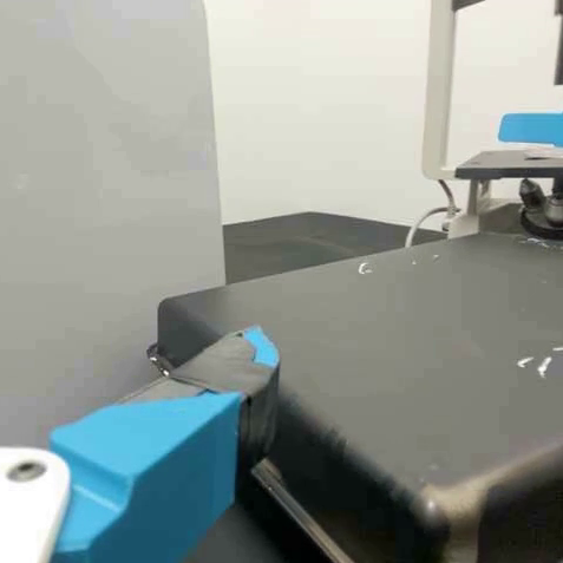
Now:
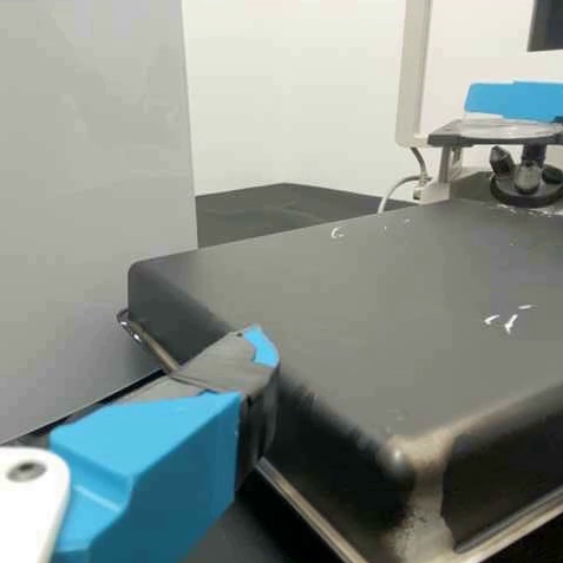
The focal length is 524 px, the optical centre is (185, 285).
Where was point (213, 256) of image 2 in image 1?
[241, 293]
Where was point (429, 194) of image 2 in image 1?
[457, 226]
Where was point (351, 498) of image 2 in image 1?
[384, 547]
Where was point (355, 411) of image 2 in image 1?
[387, 458]
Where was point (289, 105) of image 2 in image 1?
[314, 136]
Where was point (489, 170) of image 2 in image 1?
[518, 202]
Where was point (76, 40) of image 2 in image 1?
[110, 90]
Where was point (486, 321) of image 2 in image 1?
[520, 364]
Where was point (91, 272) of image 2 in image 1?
[122, 308]
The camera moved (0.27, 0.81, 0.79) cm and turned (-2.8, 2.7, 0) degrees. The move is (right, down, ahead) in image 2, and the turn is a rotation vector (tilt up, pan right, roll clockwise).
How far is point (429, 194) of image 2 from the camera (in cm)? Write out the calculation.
Same point in image 1: (457, 226)
Lens distortion: small
Without the rotation = (457, 226) rotated by (2.8, -2.7, 0) degrees = (428, 202)
Disparity in y = 202 - 194 = 8 px, too small to triangulate
Estimated depth ≈ 60.9 cm
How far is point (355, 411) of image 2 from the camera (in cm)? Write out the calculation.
Same point in image 1: (387, 458)
Lens distortion: small
Without the rotation = (387, 458) rotated by (2.8, -2.7, 0) degrees = (356, 427)
Disparity in y = 427 - 411 = 16 px
Pixels from centre = 427 - 285 = 142 px
Depth = (focal length · move down - pixels from centre · move ahead) / disparity = (524 · 0.81 - 142 · 0.79) / 16 = (424.44 - 112.18) / 16 = 312.26 / 16 = 19.5 cm
